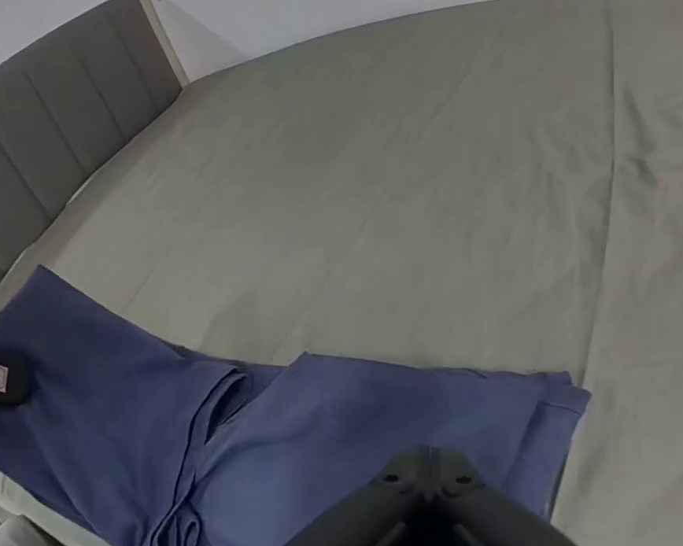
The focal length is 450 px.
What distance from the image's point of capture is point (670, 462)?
0.183 meters

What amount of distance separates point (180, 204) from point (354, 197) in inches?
11.50

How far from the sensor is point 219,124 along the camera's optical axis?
32.23 inches

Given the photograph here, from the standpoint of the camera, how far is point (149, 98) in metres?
1.141

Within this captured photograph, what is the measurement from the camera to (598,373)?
237 mm

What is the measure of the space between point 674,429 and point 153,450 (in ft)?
1.060

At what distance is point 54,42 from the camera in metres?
0.848

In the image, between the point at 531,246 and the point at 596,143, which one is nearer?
the point at 531,246

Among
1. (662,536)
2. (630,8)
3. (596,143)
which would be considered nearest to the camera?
(662,536)

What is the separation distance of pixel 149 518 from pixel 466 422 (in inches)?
8.21

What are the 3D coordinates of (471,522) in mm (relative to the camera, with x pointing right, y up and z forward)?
(22, -46, 72)

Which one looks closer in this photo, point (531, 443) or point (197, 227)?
point (531, 443)

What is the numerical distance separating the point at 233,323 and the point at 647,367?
32.8 cm

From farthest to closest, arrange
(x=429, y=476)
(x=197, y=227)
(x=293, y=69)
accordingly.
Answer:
(x=293, y=69)
(x=197, y=227)
(x=429, y=476)

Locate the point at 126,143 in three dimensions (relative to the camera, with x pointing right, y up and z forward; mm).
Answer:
(-576, 330, 1078)

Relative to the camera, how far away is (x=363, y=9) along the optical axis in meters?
1.035

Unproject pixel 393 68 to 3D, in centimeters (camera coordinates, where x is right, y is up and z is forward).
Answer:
(7.9, 34.9, 71.3)

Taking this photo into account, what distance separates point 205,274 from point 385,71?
0.472 metres

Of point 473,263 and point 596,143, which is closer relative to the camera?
point 473,263

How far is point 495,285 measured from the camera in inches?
12.47

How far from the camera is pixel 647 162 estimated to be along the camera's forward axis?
34.2 cm

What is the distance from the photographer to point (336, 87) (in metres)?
0.728

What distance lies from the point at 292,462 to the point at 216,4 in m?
1.272
